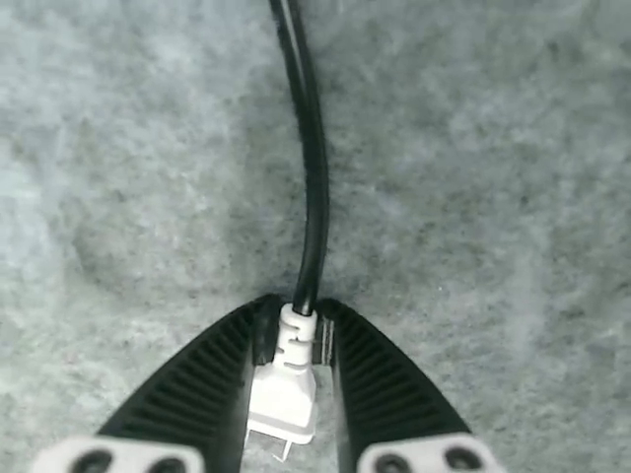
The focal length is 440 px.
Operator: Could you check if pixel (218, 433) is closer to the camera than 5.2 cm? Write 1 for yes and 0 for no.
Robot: 0
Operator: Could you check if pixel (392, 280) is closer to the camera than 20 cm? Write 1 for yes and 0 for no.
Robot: 1
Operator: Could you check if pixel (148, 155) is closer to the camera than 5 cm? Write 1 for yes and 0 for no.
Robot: 0
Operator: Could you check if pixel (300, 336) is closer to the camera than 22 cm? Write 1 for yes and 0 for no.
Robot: 1
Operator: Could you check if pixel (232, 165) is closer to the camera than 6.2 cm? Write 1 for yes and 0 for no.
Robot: 0
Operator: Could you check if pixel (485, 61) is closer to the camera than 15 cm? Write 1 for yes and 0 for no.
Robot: 1
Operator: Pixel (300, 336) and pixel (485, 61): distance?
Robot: 7.3 cm
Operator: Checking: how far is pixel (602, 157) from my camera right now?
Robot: 9.6 cm
